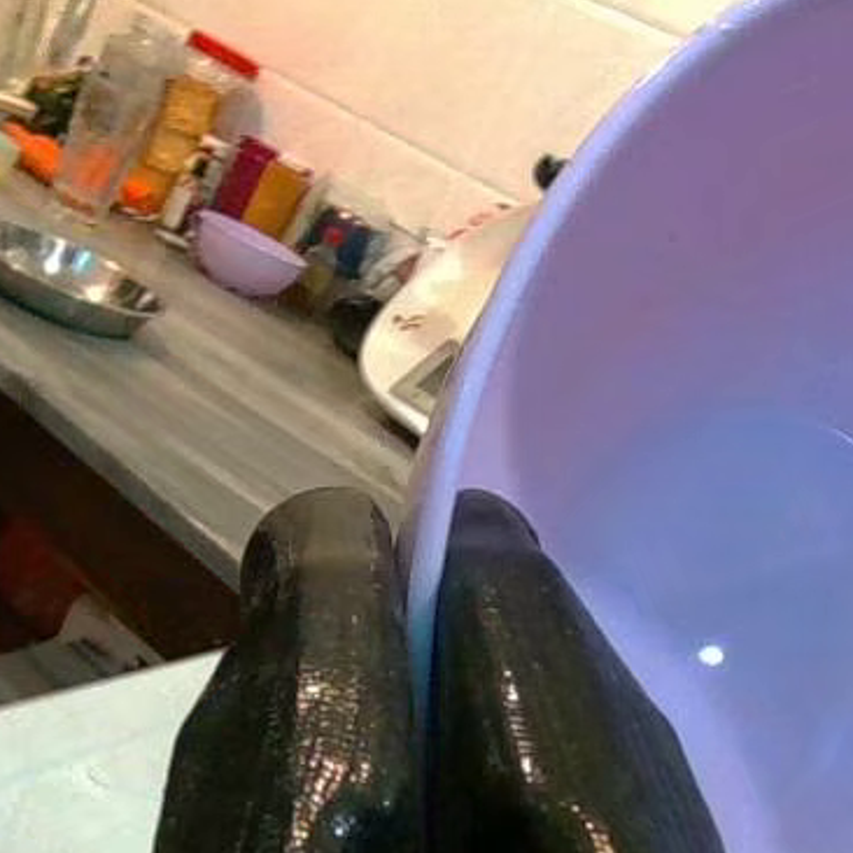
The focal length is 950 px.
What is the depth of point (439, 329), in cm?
91.2
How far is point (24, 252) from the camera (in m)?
0.755
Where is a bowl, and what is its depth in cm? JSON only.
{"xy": [243, 259], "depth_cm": 107.6}
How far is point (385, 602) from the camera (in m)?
0.071
